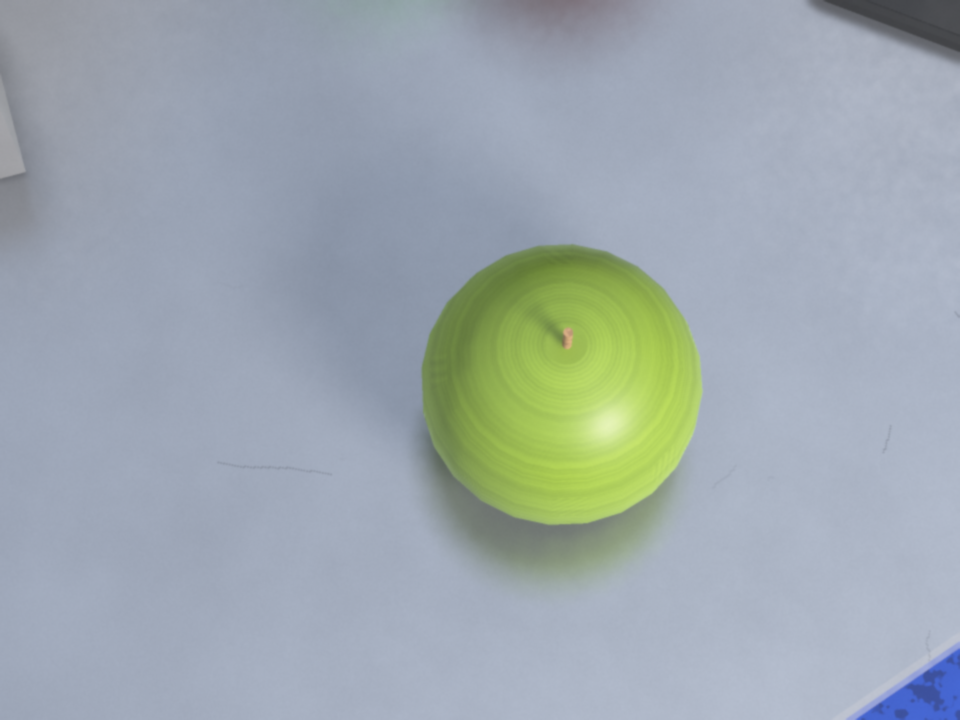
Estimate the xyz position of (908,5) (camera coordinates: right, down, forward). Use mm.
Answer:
(129, -107, 792)

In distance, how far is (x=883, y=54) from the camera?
0.796 meters

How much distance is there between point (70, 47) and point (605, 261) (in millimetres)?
190

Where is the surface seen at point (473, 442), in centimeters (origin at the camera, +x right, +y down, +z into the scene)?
(-0.2, 2.2, 69.9)

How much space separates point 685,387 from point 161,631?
163 millimetres

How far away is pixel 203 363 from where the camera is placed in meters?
0.763

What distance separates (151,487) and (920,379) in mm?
224

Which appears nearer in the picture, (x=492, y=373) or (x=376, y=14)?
(x=492, y=373)

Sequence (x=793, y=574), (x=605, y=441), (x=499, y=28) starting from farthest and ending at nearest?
(x=499, y=28)
(x=793, y=574)
(x=605, y=441)

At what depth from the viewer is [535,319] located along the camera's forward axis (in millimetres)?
694

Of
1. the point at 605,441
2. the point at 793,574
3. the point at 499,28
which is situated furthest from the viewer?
the point at 499,28

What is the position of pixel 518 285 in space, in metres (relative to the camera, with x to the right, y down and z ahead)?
(0.010, -0.020, 0.702)

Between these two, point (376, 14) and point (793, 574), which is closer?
point (793, 574)

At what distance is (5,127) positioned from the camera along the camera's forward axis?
0.747m

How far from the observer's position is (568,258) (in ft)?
2.325

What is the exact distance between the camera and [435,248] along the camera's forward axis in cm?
77.5

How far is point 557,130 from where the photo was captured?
2.581 feet

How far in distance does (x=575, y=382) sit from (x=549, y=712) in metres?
0.102

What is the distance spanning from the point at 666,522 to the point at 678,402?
59mm

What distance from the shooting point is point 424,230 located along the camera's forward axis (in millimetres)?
776

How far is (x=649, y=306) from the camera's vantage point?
0.704m

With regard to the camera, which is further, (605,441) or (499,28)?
(499,28)

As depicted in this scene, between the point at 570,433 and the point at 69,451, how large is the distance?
15.6 cm
